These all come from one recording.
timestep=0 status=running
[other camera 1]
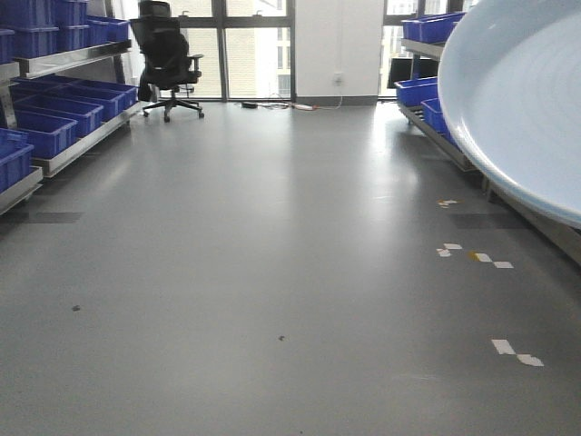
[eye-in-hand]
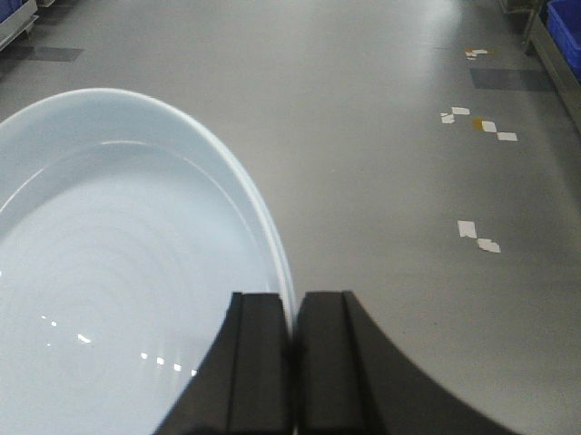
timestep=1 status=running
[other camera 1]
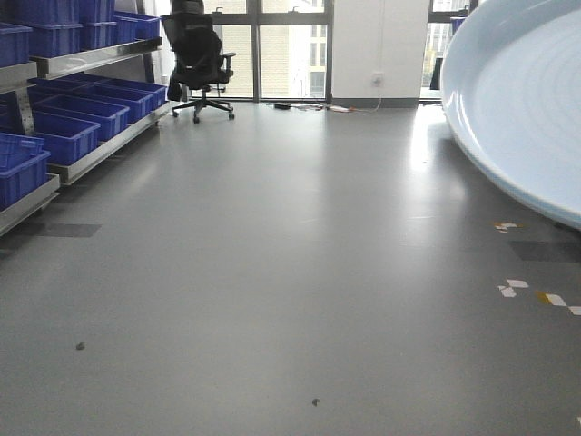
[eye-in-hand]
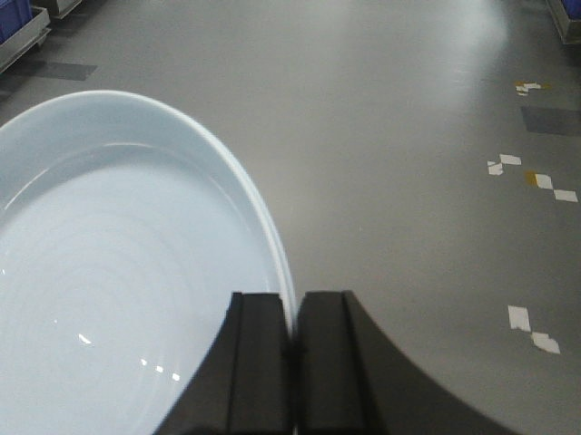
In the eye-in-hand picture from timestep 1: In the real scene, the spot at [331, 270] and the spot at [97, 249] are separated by 3.9 feet, point to point.
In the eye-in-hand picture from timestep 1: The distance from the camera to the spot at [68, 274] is 0.5 feet.
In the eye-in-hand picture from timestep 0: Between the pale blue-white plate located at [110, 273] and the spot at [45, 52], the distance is 8.2 feet.
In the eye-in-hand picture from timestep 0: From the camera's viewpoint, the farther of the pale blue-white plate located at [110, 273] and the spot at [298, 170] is the spot at [298, 170].
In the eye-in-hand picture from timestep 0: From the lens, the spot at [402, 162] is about 5.3 feet away.
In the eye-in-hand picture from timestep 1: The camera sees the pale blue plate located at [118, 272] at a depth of 0.5 feet.
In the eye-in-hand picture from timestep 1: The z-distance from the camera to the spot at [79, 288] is 0.5 feet.
